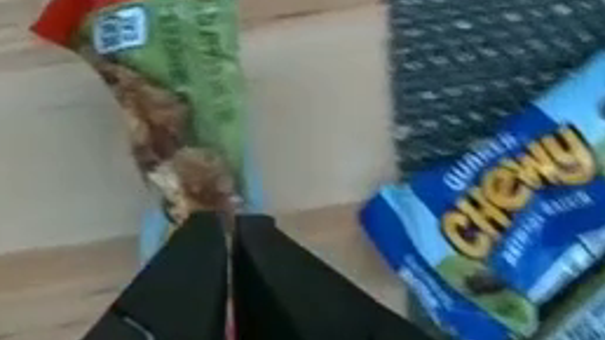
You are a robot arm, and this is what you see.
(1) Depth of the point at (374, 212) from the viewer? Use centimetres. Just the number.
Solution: 17.9
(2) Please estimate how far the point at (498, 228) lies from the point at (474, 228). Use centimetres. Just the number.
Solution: 0.4
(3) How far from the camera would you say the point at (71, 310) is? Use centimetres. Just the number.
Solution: 17.3
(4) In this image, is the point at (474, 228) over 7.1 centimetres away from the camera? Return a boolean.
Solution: true
